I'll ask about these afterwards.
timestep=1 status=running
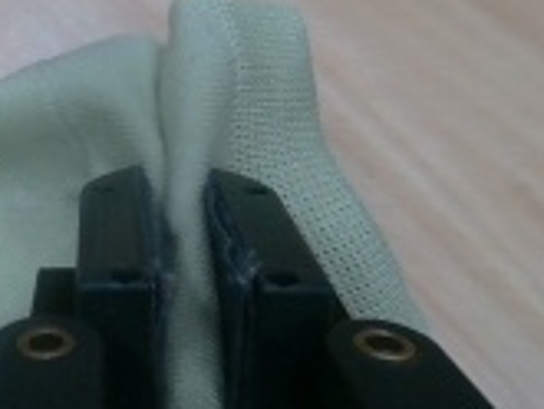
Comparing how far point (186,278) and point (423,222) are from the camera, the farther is point (423,222).
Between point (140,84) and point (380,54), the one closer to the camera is point (140,84).
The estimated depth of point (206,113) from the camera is 11.1 cm.
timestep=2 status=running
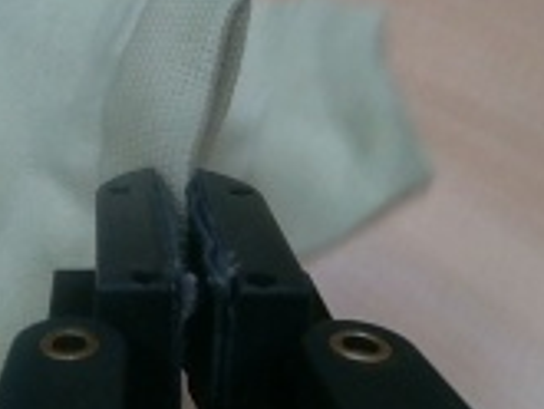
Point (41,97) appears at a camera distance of 15.0 cm.
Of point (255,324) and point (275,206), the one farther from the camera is point (275,206).
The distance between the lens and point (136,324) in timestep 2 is 7.7 cm.
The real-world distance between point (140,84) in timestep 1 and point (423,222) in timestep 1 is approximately 8.1 cm.
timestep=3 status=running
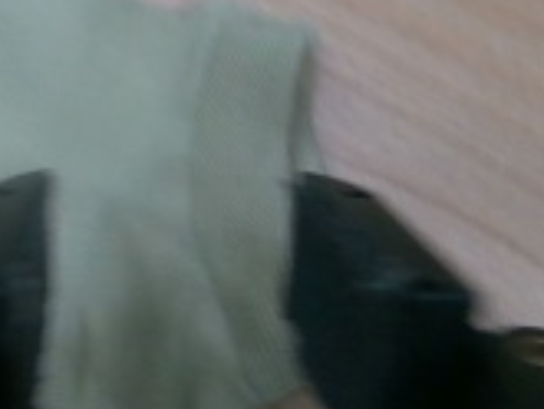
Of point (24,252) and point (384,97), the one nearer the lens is point (24,252).
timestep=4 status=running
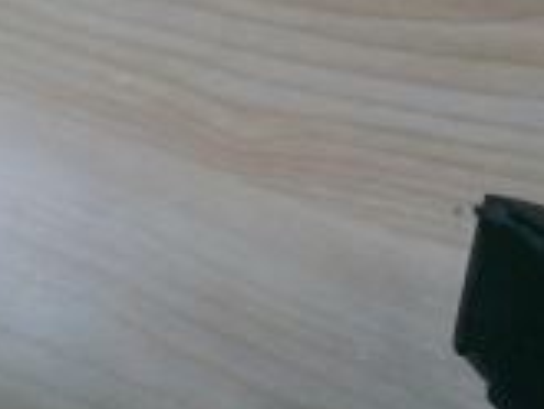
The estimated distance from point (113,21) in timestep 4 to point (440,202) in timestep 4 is 8.7 cm.
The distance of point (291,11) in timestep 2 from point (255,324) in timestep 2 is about 19.3 cm.
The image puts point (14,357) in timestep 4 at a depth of 12.1 cm.
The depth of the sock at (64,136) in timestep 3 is 15.0 cm.
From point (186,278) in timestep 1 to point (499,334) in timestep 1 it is 9.2 cm.
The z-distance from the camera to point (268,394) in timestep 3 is 12.3 cm.
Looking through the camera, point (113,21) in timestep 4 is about 17.4 cm away.
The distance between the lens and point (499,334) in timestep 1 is 16.6 cm.
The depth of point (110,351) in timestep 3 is 12.2 cm.
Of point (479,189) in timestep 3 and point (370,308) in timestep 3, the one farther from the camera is point (479,189) in timestep 3.
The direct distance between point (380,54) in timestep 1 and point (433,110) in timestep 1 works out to 1.9 cm.
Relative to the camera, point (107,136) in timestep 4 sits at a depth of 15.3 cm.
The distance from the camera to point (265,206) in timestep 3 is 13.7 cm.
